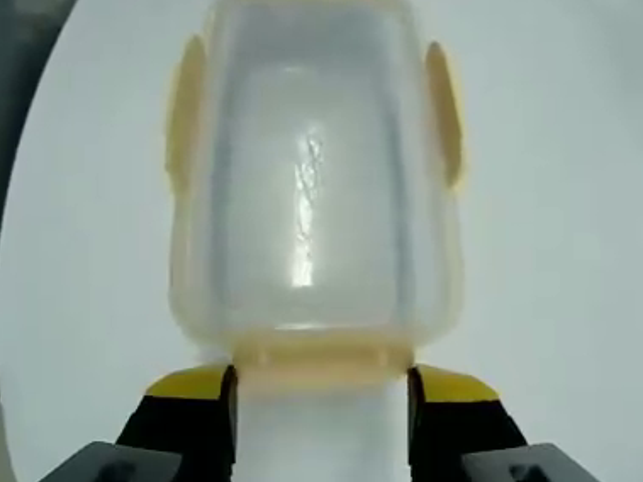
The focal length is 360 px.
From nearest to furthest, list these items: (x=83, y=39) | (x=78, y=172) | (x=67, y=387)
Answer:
(x=67, y=387), (x=78, y=172), (x=83, y=39)

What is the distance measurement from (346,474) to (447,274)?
0.418 ft

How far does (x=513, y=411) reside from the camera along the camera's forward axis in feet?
0.60

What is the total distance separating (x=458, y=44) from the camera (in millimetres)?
229

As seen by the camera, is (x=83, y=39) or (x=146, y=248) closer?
(x=146, y=248)

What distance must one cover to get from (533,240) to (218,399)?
20.4 cm

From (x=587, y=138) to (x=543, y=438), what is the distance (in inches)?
8.97

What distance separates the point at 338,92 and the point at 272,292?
12.9cm

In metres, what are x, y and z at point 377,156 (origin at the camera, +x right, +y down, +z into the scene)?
(0.033, -0.049, 0.205)

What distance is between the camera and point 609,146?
0.23 m

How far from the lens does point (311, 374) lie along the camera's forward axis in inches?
4.67

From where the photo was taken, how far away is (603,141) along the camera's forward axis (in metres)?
0.23

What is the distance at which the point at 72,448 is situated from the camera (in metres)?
0.16

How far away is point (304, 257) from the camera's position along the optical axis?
187mm

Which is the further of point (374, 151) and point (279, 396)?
point (374, 151)

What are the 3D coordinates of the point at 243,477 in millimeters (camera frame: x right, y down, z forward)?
(-42, 133, 166)

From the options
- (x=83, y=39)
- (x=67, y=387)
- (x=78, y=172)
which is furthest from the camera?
(x=83, y=39)

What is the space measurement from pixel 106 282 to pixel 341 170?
0.499 feet

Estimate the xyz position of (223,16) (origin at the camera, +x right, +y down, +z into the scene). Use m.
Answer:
(-0.072, -0.162, 0.217)

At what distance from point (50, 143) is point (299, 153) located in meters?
0.18

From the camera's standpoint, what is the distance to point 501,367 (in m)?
0.19

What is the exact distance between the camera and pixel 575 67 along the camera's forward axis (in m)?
0.24
